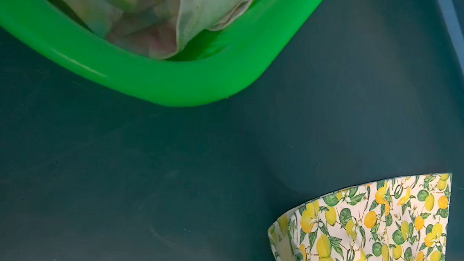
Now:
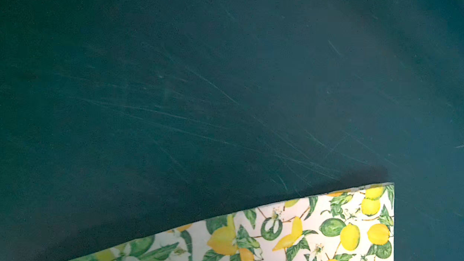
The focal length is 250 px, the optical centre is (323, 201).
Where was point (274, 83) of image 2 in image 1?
[392, 113]
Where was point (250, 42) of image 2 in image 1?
[388, 88]
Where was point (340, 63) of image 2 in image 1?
[419, 116]
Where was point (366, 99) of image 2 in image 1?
[425, 140]
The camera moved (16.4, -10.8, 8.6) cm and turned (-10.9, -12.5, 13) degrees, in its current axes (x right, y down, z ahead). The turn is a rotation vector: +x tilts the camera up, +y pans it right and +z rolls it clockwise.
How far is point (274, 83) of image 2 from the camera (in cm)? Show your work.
Same point in image 1: (392, 113)
Lens distortion: small, but non-square pixels can throw off triangulation
Estimated depth: about 19.6 cm
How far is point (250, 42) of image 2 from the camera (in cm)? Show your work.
Same point in image 1: (388, 88)
Lens distortion: small, but non-square pixels can throw off triangulation
Estimated depth: about 18.4 cm
